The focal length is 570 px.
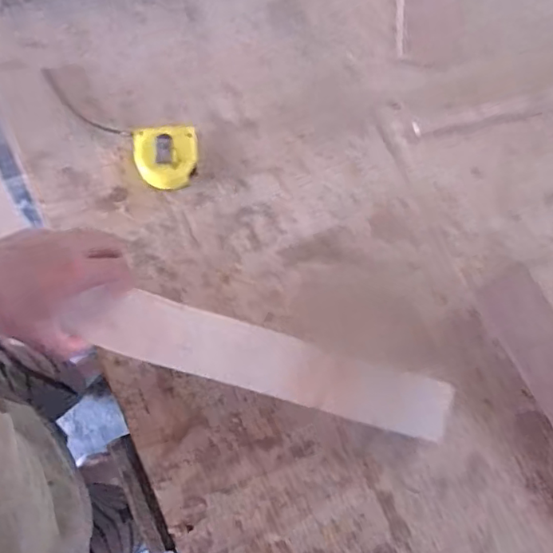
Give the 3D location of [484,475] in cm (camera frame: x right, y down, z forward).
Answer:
(22.0, 21.0, 58.5)

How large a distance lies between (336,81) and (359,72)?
1.25 inches

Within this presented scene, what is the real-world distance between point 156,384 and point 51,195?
23.9 centimetres

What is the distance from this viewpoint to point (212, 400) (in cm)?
59.0

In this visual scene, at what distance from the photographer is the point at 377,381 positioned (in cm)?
55.6

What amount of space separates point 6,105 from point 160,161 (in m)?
0.18

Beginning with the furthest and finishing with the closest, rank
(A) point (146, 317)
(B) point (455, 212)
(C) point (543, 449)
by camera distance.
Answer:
(B) point (455, 212)
(C) point (543, 449)
(A) point (146, 317)

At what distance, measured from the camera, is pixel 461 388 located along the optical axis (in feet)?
1.95

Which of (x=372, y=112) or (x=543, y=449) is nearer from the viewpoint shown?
(x=543, y=449)

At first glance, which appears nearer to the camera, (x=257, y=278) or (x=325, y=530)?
(x=325, y=530)

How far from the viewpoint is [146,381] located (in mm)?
592

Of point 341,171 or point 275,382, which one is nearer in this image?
point 275,382

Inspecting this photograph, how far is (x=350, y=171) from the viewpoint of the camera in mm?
671

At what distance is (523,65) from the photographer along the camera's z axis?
71.1 centimetres

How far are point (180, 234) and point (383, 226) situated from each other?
228 millimetres

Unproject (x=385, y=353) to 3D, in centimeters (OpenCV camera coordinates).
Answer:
(11.6, 8.3, 60.4)

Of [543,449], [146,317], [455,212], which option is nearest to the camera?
[146,317]

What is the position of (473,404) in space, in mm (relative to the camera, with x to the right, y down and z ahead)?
(210, 137, 597)

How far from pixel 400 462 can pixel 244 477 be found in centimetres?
16.4

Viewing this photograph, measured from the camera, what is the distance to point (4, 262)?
0.46 m

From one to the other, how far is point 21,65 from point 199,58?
198 millimetres

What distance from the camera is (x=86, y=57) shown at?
0.68 meters

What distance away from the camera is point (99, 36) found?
689mm
